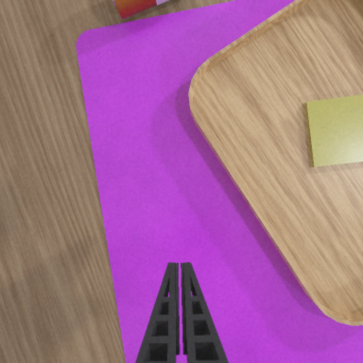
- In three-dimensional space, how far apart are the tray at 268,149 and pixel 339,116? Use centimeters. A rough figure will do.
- Around 6 cm, point to point.
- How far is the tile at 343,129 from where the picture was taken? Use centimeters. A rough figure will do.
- Its depth is about 23 cm.
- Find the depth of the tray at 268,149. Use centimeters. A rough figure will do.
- Maybe 24 cm.
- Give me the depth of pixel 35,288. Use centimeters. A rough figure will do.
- Close to 25 cm.
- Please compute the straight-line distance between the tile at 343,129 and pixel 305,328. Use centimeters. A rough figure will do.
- About 16 cm.
